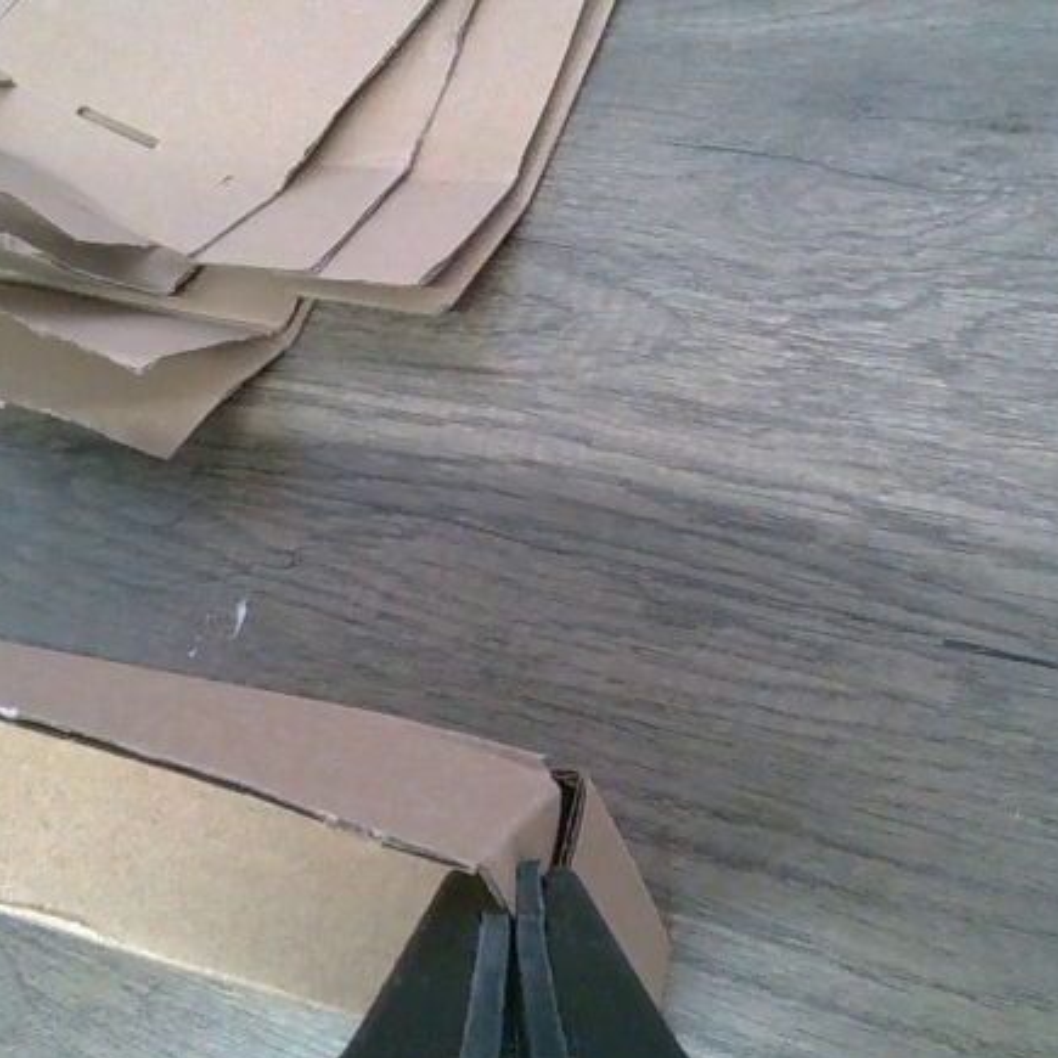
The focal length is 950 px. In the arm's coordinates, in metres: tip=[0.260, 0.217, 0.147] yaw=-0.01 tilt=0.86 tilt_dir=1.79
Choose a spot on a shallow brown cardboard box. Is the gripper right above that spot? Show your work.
Shallow brown cardboard box: pixel (251, 837)
Spot straight below the gripper: (509, 926)
Offset right in the image: about -0.025 m
Offset up in the image: about 0.009 m
Image right, in the arm's axes = (cos(yaw), sin(yaw)) = (cos(-0.01), sin(-0.01)) = (1.000, -0.010)
Image up, in the arm's axes = (-sin(yaw), cos(yaw)) = (0.010, 1.000)
Move = offset right * image right + offset up * image up = -0.025 * (1.000, -0.010) + 0.009 * (0.010, 1.000) = (-0.025, 0.009) m
New position = tip + move = (0.260, 0.217) + (-0.025, 0.009) = (0.235, 0.226) m
Length of the move = sqrt((-0.025)^2 + 0.009^2) = 0.027 m
Lined up (within 0.02 m)? 0.027 >= 0.02, so no
